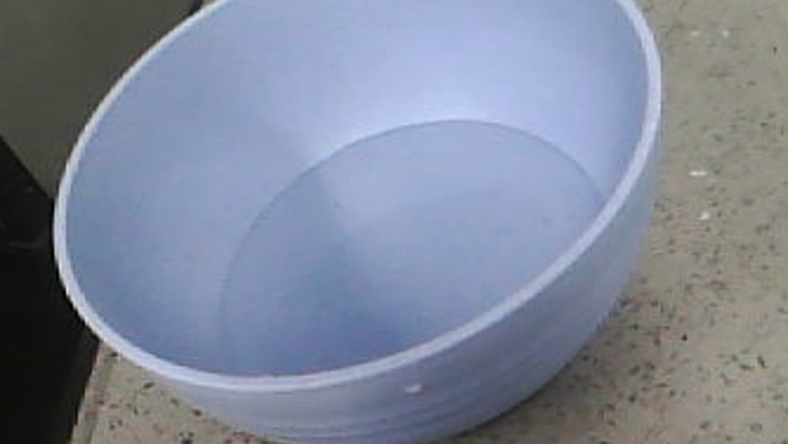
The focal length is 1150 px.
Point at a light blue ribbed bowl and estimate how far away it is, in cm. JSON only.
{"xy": [355, 209], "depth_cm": 34.1}
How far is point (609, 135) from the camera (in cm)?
29.7
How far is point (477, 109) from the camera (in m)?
0.342
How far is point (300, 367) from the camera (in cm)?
30.7
